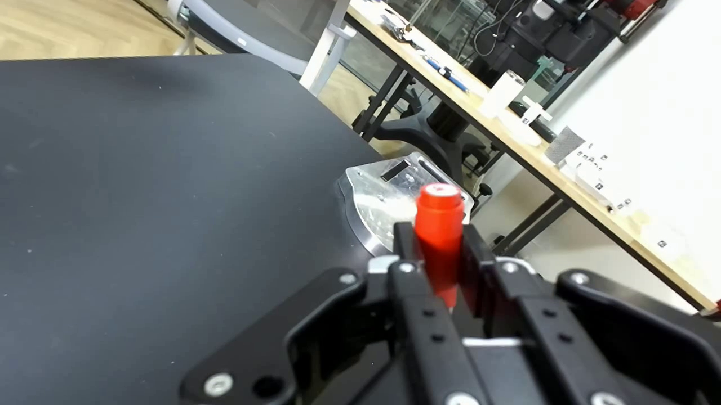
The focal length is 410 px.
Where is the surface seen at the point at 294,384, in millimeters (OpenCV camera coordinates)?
(-14, 38, 86)

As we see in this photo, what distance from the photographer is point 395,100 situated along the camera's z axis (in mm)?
2042

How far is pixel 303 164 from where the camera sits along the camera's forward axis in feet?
1.660

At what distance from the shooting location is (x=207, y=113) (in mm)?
470

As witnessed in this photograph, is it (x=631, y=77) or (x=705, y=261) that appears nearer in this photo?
(x=705, y=261)

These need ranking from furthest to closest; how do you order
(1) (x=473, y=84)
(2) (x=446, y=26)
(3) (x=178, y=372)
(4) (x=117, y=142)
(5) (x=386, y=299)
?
(2) (x=446, y=26) > (1) (x=473, y=84) > (4) (x=117, y=142) > (3) (x=178, y=372) > (5) (x=386, y=299)

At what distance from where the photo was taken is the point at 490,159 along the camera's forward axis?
3073mm

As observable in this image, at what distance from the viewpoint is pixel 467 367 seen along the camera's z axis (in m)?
0.077

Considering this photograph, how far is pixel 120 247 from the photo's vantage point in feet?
0.977

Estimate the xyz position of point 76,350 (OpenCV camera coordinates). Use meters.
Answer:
(-0.165, 0.084, 0.239)

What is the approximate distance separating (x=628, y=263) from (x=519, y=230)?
18.70 inches

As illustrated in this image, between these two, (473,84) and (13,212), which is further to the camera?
(473,84)

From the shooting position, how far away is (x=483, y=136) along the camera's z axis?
3148 mm

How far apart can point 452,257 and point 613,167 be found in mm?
1774

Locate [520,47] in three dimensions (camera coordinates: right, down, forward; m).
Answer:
(0.801, -0.799, 2.099)

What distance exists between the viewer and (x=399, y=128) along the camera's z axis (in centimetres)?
235.3

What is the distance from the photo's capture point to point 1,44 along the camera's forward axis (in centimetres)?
144.5

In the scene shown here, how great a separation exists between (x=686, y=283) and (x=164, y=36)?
2485mm

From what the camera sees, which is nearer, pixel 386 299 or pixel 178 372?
pixel 386 299

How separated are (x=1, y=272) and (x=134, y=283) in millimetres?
71

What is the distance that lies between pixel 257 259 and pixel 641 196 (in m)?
2.007

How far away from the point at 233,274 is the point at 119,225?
0.301 feet

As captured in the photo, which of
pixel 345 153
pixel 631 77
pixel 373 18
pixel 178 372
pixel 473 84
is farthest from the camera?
pixel 631 77
